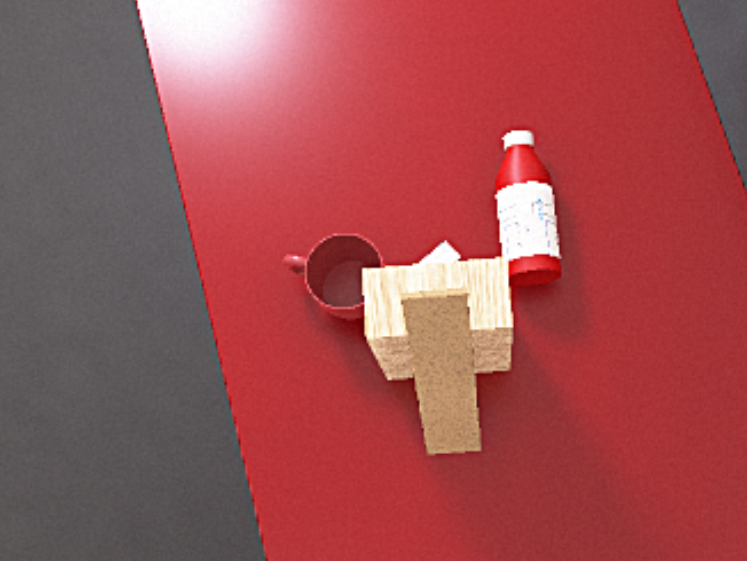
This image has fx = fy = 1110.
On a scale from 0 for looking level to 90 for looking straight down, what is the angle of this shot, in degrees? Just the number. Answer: 73
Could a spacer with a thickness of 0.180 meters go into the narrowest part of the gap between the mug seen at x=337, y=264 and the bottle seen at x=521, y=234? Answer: Nope.
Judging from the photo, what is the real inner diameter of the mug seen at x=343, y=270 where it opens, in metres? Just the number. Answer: 0.073
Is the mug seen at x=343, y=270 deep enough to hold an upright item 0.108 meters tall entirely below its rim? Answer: Nope.
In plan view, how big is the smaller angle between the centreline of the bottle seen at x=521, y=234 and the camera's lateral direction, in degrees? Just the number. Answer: 86
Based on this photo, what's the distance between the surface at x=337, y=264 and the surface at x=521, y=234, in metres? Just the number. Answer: 0.192
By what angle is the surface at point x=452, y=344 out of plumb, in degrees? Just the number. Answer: 21
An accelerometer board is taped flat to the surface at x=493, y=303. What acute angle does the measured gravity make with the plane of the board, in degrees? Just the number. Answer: 90
